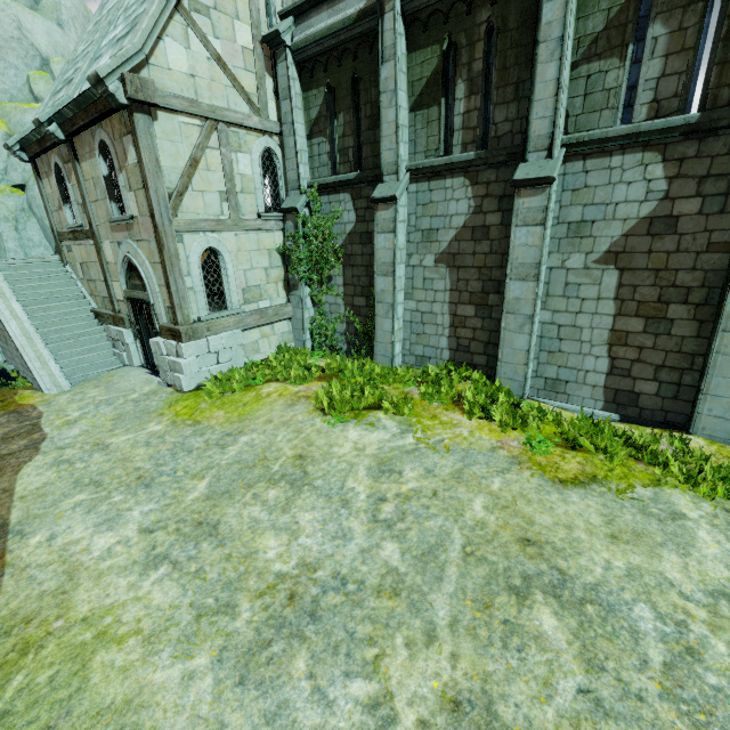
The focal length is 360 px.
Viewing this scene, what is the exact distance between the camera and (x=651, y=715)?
293 cm

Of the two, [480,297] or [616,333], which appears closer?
[616,333]

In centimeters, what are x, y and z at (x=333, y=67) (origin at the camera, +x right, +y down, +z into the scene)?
(-88, -834, 1024)

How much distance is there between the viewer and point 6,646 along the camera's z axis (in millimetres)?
4059

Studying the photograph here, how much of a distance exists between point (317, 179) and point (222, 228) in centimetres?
336

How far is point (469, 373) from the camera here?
9.48 metres

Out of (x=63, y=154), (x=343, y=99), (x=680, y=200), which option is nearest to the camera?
(x=680, y=200)

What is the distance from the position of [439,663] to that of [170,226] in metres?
10.5

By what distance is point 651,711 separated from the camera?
2.96 m

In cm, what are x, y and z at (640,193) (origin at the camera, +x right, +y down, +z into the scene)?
(532, -331, 705)

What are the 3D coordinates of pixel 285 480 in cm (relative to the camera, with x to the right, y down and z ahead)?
(-143, 208, 656)

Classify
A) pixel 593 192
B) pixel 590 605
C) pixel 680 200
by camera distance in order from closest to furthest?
pixel 590 605 < pixel 680 200 < pixel 593 192

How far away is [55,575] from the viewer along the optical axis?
16.2ft

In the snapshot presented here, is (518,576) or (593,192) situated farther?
(593,192)

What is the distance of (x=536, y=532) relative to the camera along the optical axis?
4770mm

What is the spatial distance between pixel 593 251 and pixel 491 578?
6843mm

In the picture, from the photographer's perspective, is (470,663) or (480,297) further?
(480,297)

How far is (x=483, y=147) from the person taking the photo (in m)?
8.71

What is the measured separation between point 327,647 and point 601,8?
1102 centimetres

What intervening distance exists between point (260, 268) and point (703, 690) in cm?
1233

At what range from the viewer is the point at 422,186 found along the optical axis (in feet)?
31.6

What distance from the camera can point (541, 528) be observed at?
482 cm

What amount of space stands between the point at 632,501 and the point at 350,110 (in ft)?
37.0
